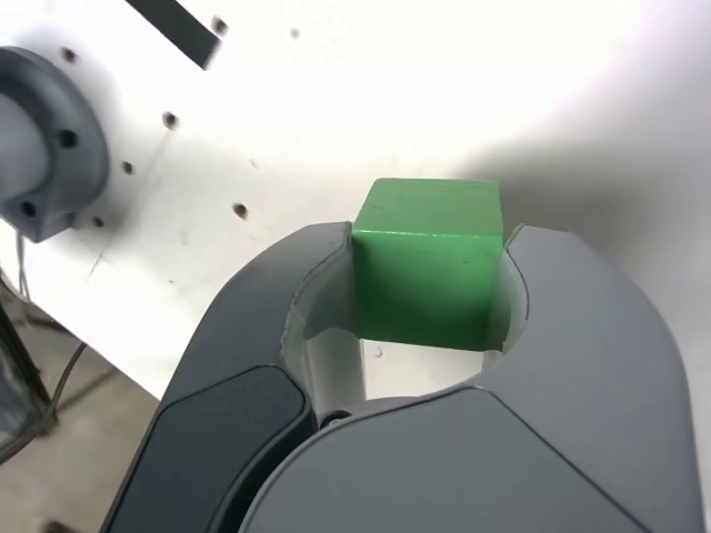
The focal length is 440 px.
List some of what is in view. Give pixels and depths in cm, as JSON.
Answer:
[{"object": "green block", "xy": [428, 261], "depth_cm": 10.9}]

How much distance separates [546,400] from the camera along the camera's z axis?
0.199 ft

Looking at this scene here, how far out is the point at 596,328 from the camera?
0.072 metres

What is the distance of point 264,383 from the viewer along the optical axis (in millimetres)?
72

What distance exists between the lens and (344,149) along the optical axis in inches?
9.52

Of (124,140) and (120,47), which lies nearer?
(120,47)

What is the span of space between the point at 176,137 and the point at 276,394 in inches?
9.42

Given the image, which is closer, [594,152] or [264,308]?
[264,308]

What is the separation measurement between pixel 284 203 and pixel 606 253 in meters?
0.185

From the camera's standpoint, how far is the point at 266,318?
86 millimetres

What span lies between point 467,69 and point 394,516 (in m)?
0.206

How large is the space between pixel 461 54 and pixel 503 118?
0.037 meters

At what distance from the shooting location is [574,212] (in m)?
0.227

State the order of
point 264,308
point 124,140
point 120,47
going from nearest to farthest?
point 264,308 < point 120,47 < point 124,140

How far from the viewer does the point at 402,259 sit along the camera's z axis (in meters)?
0.110

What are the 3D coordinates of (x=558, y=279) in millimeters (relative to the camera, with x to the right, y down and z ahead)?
(40, 2, 84)

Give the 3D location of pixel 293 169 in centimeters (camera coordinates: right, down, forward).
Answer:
(-3.4, -5.8, 25.6)

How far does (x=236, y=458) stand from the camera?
6.2cm
